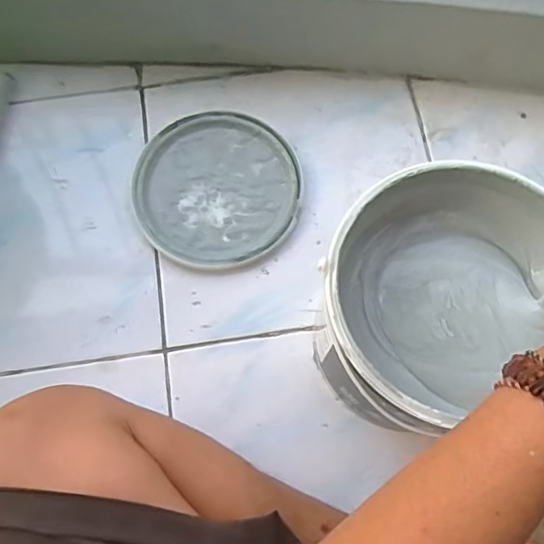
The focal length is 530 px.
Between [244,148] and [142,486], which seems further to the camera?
[244,148]

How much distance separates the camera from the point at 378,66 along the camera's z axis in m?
0.612

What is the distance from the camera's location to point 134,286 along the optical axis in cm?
52.8

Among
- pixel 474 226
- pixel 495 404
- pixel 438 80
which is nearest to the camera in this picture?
pixel 495 404

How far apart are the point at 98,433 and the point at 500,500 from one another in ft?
0.863

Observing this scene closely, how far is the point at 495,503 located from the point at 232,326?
0.342 metres

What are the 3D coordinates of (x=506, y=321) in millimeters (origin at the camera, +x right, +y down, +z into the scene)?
(163, 34, 369)

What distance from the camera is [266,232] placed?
54.2 centimetres

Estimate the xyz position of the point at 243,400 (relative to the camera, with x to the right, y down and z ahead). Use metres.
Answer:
(-0.026, 0.117, 0.484)

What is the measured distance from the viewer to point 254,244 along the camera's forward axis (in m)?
0.541

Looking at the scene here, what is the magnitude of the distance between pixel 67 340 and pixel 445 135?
0.446 metres

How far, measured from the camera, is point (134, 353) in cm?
50.9

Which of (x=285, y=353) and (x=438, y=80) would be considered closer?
(x=285, y=353)

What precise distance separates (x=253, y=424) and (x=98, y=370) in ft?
0.499

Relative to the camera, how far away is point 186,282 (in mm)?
532

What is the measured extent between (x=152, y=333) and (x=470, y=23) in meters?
0.451

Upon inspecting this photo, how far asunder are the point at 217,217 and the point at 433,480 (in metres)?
0.378

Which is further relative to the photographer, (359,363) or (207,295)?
(207,295)

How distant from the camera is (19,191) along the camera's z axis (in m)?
0.557

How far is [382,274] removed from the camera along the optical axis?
1.246ft

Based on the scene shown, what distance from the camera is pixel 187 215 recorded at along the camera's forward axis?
0.553m

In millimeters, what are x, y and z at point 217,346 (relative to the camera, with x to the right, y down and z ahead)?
(-52, 71, 506)

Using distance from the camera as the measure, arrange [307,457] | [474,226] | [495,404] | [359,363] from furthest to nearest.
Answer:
1. [307,457]
2. [474,226]
3. [359,363]
4. [495,404]
